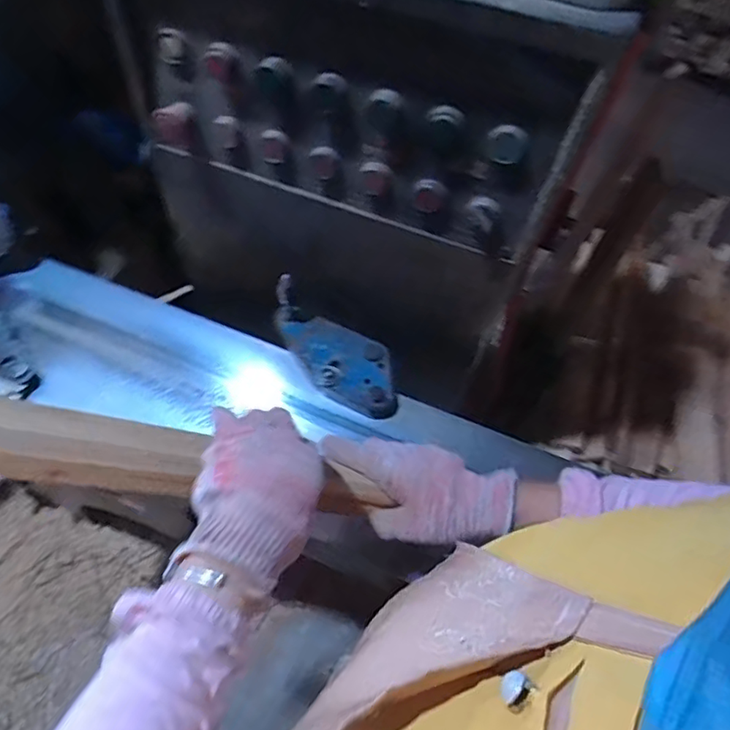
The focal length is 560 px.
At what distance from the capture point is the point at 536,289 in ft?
3.282

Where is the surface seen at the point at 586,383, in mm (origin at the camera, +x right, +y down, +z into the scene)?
(376, 31, 990)

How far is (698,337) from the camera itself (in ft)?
3.439

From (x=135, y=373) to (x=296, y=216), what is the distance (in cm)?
29.7

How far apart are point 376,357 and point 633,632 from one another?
0.487 m

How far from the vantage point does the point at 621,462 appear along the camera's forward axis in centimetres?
93.6

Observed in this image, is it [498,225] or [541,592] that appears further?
[498,225]

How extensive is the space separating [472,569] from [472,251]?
34.3 cm

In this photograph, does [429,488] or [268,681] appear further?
[268,681]

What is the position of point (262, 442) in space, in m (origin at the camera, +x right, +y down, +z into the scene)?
(-0.077, 0.057, 0.415)

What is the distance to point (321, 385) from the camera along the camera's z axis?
680mm

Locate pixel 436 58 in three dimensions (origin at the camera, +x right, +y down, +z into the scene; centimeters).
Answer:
(5.7, -24.6, 44.8)

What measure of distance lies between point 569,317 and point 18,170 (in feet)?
3.356

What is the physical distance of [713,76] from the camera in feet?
7.423

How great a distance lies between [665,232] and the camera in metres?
1.806

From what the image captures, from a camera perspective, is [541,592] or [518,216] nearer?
[541,592]

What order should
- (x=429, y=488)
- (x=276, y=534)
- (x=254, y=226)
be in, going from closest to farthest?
(x=276, y=534) < (x=429, y=488) < (x=254, y=226)

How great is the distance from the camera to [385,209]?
576mm

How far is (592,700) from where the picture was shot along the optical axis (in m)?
0.229

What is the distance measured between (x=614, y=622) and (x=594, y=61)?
1.191 feet

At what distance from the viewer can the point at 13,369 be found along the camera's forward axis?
0.692 meters

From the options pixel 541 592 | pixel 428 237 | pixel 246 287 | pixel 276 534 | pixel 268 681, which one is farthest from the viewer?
pixel 268 681

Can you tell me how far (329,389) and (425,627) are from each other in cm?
40.3
